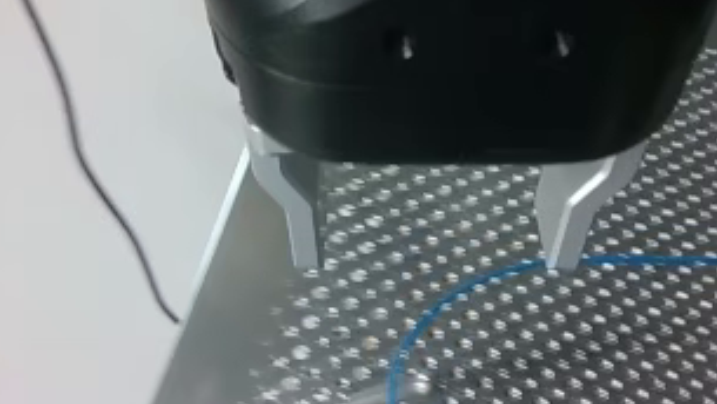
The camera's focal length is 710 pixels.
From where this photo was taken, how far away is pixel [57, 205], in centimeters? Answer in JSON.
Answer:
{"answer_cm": 43.7}
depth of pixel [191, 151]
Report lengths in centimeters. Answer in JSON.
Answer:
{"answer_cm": 46.6}
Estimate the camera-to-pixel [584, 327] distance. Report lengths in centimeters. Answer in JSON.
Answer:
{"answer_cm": 49.2}
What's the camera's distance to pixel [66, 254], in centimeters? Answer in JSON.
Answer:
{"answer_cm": 42.9}
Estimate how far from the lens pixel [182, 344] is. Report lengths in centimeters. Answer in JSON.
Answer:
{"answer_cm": 42.7}
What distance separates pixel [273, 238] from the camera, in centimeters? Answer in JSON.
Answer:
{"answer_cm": 45.9}
